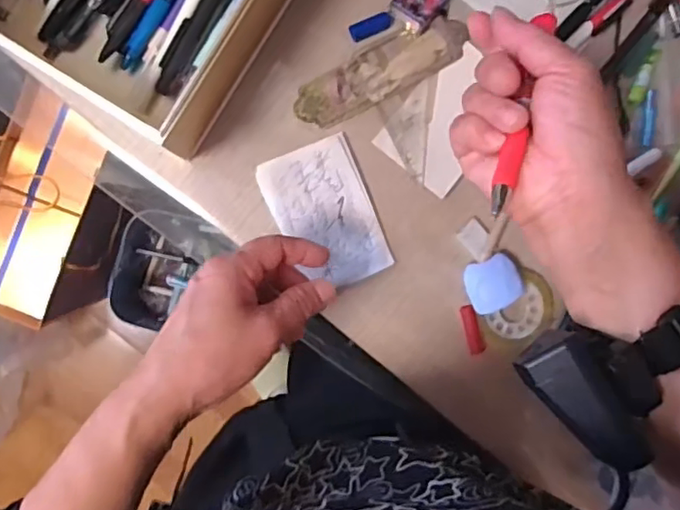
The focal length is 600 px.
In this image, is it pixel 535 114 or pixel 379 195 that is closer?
pixel 535 114

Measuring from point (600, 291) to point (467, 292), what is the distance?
0.566ft

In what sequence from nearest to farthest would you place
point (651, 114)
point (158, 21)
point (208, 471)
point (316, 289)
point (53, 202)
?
point (316, 289), point (158, 21), point (651, 114), point (208, 471), point (53, 202)

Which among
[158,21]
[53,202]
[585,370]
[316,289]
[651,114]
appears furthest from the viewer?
[53,202]

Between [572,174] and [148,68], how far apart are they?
29.8 cm

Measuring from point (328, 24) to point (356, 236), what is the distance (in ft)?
0.529

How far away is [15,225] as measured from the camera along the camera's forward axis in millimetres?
837

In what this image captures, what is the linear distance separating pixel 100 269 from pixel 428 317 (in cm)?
60.4

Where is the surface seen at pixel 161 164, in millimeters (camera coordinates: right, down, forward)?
(-134, -68, 453)

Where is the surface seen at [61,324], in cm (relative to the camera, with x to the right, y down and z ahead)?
(-52.7, 13.2, 114.2)

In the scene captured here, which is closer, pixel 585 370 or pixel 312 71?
pixel 585 370

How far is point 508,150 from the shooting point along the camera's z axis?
306 millimetres

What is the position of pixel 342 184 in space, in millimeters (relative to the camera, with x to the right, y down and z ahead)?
(2, -53, 456)

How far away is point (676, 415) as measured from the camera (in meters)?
0.292

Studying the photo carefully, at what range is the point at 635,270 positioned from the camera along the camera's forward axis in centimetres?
28.9

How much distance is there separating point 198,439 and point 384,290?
369 millimetres

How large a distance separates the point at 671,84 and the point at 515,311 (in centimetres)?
22.0

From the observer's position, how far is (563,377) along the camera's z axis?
0.285 meters

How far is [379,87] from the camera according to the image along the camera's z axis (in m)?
0.456

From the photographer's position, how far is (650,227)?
11.33 inches

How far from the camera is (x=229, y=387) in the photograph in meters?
0.318

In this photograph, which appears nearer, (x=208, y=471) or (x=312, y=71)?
(x=312, y=71)

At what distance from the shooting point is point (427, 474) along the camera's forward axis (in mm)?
294
